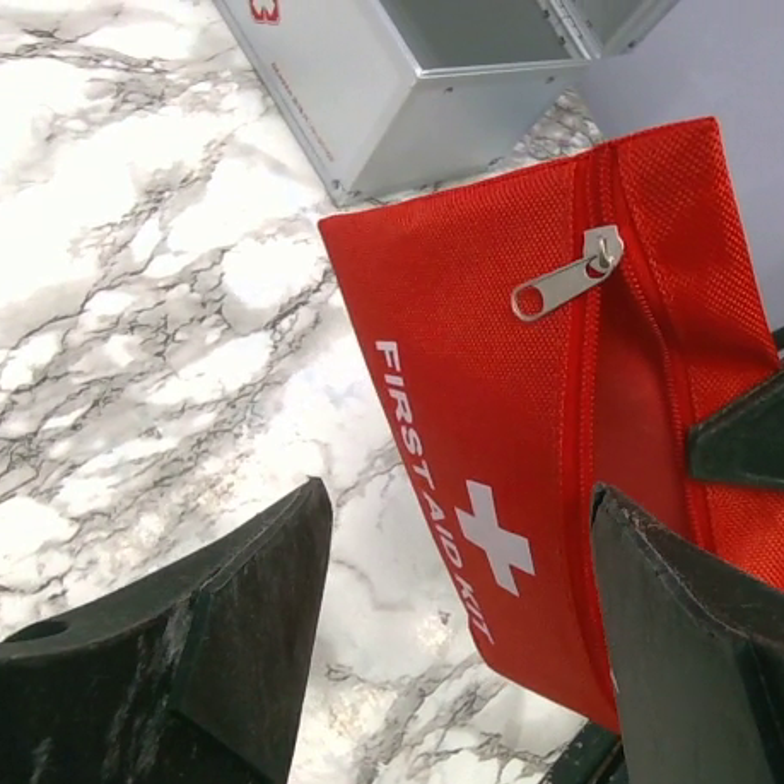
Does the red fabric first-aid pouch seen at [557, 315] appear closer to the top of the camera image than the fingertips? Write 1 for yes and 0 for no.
1
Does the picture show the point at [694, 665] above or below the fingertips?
below
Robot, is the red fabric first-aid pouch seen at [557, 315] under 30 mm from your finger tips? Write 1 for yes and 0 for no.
0
